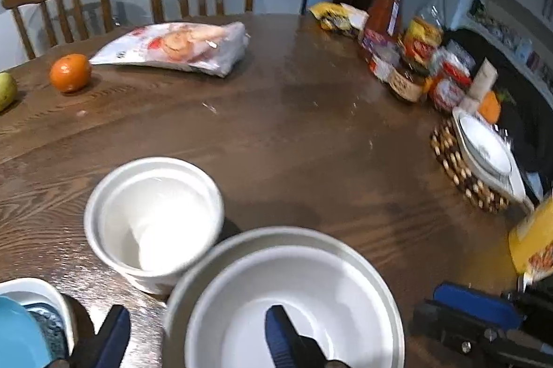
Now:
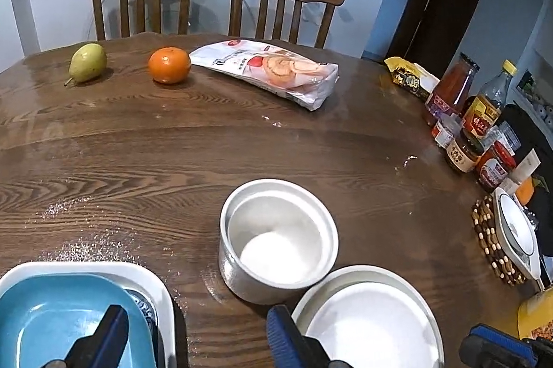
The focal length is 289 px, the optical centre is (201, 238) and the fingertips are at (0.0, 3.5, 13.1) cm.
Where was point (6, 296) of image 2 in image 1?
out of view
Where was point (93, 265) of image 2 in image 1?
out of view
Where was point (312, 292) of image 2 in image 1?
[195, 272]
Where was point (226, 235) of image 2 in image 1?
[95, 236]
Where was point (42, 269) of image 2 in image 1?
out of view
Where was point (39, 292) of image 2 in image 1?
out of view
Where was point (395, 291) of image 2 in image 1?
[316, 252]
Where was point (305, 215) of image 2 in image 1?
[189, 188]
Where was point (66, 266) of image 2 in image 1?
out of view
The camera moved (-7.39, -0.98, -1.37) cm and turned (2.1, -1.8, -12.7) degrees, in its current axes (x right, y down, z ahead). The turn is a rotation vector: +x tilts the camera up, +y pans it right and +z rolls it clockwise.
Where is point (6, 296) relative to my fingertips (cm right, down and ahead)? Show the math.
In image 1: out of view, so can't triangulate
Estimated depth ≈ 17.7 cm
Right of the camera ≈ -14.7 cm
Down from the camera ≈ 4.3 cm
From the fingertips = (right, down, depth) - fingertips = (-14.7, 4.3, 17.7) - (0.0, 3.5, 13.1) = (-14.7, 0.8, 4.6) cm
Between the fingers? no
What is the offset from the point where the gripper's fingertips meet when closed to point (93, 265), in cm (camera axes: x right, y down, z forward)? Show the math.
In image 1: out of view, so can't triangulate
Estimated depth ≈ 19.8 cm
Right of the camera ≈ -7.9 cm
Down from the camera ≈ 2.0 cm
From the fingertips = (right, down, depth) - fingertips = (-7.9, 2.0, 19.8) - (0.0, 3.5, 13.1) = (-7.9, -1.5, 6.7) cm
Between the fingers? no
